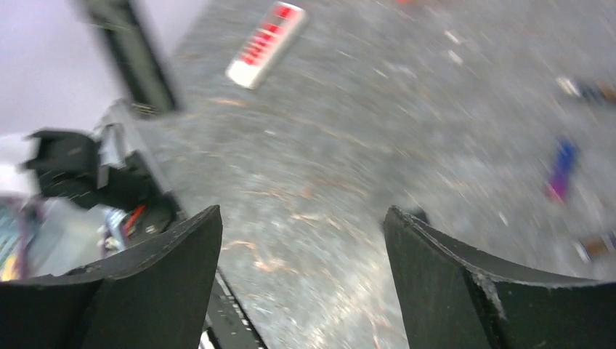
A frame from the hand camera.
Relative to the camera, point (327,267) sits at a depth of 11.6in.
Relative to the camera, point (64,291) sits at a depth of 2.0in.
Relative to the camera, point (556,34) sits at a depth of 10.1in.
